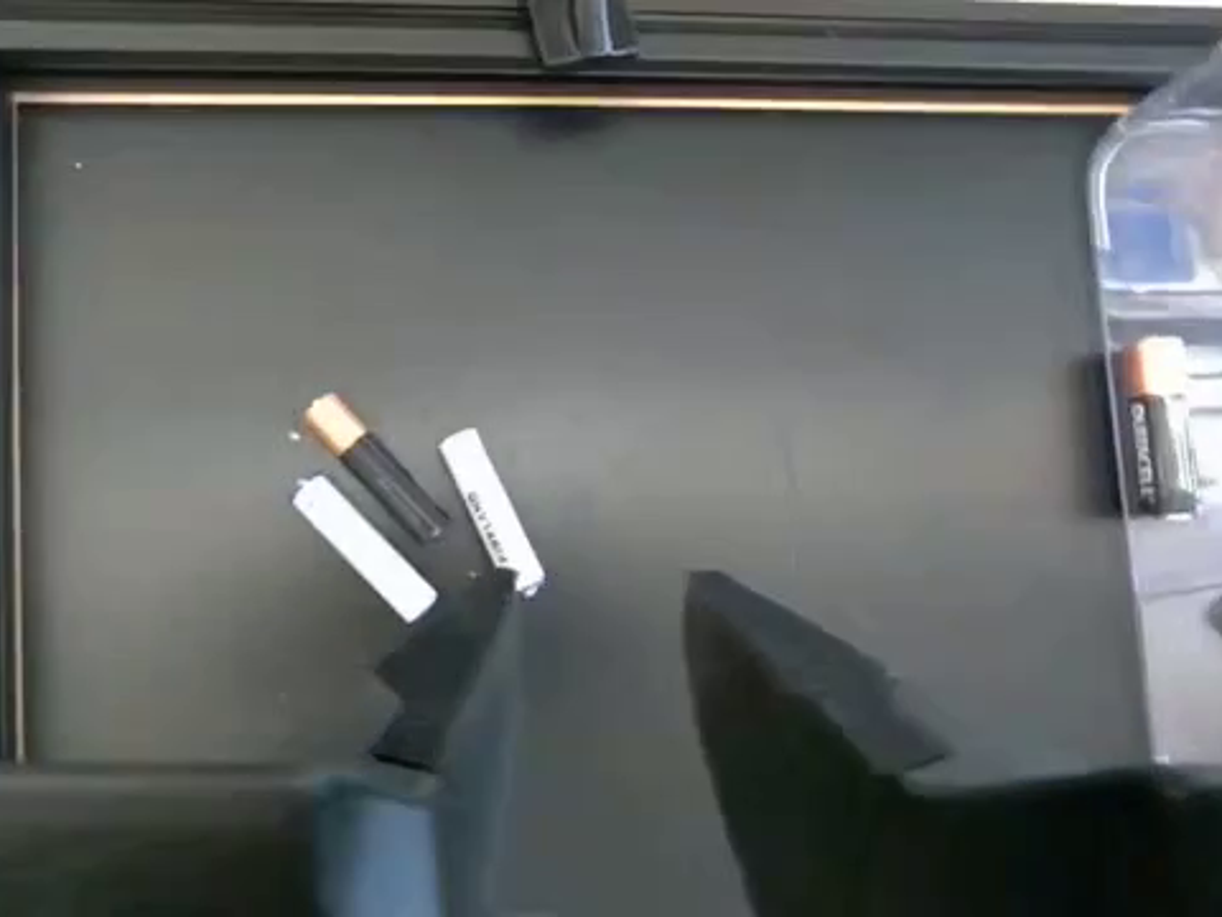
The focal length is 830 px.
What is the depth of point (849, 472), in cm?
23.1
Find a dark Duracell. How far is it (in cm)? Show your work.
Pixel: (339, 429)
Opposite edges: (313, 401), (441, 537)
Size in pixels = sqrt((441 - 313)**2 + (537 - 401)**2) = 187 px
Actual size ~ 4.8 cm
Distance = focal length * actual size / size in pixels = 830 * 4.8 / 187 = 21.3 cm
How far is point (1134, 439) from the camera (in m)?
0.231
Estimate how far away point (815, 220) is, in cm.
23.6
